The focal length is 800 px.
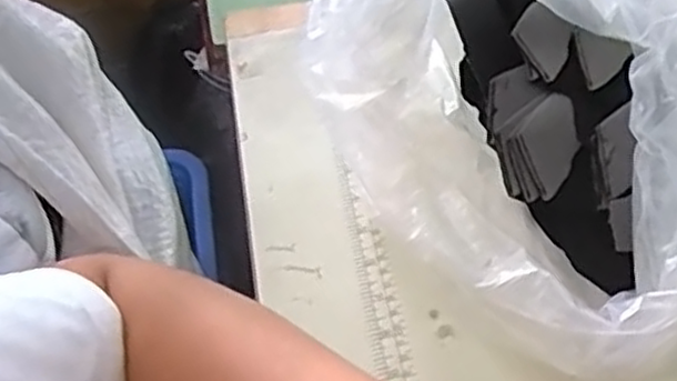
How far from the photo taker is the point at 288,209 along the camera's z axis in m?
0.543

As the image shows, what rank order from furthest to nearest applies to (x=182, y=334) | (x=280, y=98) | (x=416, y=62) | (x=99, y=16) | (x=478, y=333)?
(x=99, y=16)
(x=280, y=98)
(x=416, y=62)
(x=478, y=333)
(x=182, y=334)

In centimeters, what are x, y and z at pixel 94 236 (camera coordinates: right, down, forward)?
(-14.4, 2.6, 49.4)

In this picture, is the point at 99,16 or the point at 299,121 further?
the point at 99,16

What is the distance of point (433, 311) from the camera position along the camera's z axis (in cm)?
48.3

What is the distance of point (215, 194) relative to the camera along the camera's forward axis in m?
0.838

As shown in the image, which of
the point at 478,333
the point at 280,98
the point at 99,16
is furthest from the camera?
the point at 99,16

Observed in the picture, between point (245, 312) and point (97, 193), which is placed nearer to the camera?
point (245, 312)

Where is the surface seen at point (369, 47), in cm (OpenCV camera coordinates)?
(2.0, -9.2, 50.8)

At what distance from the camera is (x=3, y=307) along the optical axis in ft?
1.120

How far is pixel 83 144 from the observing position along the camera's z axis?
1.726 feet

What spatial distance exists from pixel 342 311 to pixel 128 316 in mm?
146

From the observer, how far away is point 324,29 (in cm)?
50.7

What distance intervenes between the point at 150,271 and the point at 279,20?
0.307 meters

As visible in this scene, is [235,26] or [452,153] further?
[235,26]

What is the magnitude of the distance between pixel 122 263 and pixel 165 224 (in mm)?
135

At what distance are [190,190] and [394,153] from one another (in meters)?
0.388

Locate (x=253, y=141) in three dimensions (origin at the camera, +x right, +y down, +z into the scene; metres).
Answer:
(-0.060, -0.035, 0.581)

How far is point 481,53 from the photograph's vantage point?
55.5 centimetres

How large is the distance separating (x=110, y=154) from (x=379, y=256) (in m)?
0.188

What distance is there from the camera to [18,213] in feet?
1.469

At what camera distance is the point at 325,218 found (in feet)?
1.743

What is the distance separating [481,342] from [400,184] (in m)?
0.107
